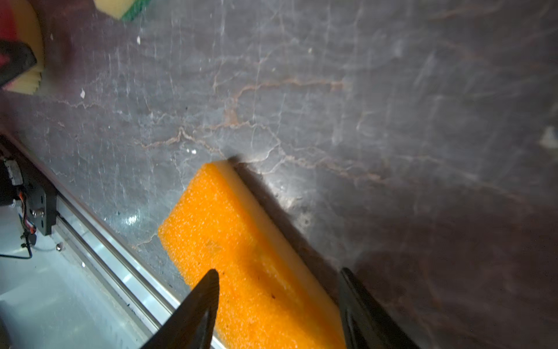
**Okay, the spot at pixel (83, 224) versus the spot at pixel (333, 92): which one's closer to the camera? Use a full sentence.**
Comparing the spot at pixel (83, 224) with the spot at pixel (333, 92), the nearer to the camera is the spot at pixel (333, 92).

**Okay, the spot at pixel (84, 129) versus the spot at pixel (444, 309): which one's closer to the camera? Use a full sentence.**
Comparing the spot at pixel (84, 129) with the spot at pixel (444, 309), the nearer to the camera is the spot at pixel (444, 309).

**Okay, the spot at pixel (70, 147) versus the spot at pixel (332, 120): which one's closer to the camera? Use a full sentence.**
Comparing the spot at pixel (70, 147) with the spot at pixel (332, 120), the nearer to the camera is the spot at pixel (332, 120).

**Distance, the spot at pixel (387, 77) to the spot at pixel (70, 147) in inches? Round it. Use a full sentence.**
The segment joining the spot at pixel (387, 77) and the spot at pixel (70, 147) has a length of 12in.

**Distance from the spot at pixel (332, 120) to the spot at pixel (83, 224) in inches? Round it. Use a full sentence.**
The spot at pixel (83, 224) and the spot at pixel (332, 120) are 12in apart.

